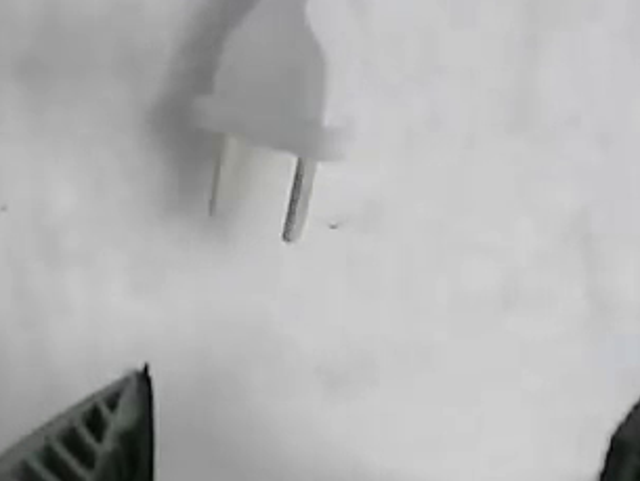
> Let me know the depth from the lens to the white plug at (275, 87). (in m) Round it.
0.14 m
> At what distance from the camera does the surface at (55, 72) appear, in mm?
140 mm
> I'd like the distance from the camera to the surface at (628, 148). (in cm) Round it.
17 cm
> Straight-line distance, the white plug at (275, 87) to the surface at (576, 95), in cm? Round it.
5 cm
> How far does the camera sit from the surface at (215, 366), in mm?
178 mm
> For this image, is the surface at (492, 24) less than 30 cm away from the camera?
Yes
